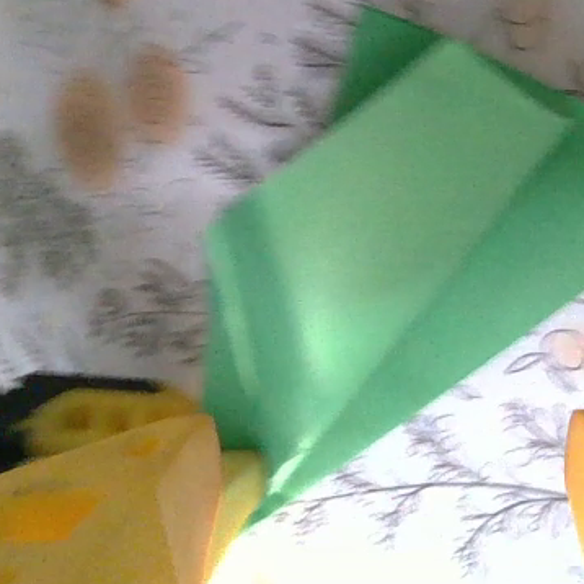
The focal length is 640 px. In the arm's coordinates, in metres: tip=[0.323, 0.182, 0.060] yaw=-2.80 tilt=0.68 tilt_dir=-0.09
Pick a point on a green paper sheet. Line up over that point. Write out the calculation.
Green paper sheet: pixel (467, 196)
Going straight down, the gripper lands at: (531, 336)
Gap right in the picture ≈ -0.014 m
Gap up in the picture ≈ 0.028 m
Picture right, in the arm's axes = (cos(yaw), sin(yaw)) = (cos(-2.80), sin(-2.80)) = (-0.942, -0.335)
Picture up, in the arm's axes = (-sin(yaw), cos(yaw)) = (0.335, -0.942)
Move = gap right · picture right + gap up · picture up = -0.014 · (-0.942, -0.335) + 0.028 · (0.335, -0.942) = (0.023, -0.022) m
New position = tip + move = (0.323, 0.182) + (0.023, -0.022) = (0.346, 0.160) m
Distance to move = √(0.023² + (-0.022)²) = 0.032 m
Lined up to begin with (within 0.02 m)? 0.032 ≥ 0.02, so no
